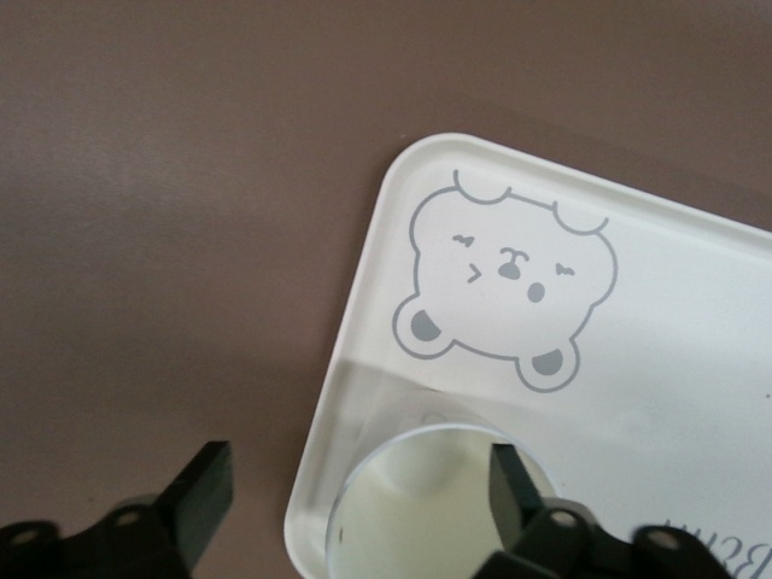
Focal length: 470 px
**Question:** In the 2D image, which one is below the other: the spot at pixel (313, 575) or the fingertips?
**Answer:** the spot at pixel (313, 575)

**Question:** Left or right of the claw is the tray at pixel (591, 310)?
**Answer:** right

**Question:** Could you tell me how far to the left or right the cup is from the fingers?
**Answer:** 20 mm right

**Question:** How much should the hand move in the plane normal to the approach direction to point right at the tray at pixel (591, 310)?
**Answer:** 108 mm right, 49 mm up

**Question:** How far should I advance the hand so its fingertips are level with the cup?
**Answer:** ~36 mm

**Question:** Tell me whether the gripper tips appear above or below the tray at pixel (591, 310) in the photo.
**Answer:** below

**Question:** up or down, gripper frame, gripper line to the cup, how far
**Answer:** 39 mm down

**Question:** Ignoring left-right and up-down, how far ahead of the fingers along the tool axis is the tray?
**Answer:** ~67 mm

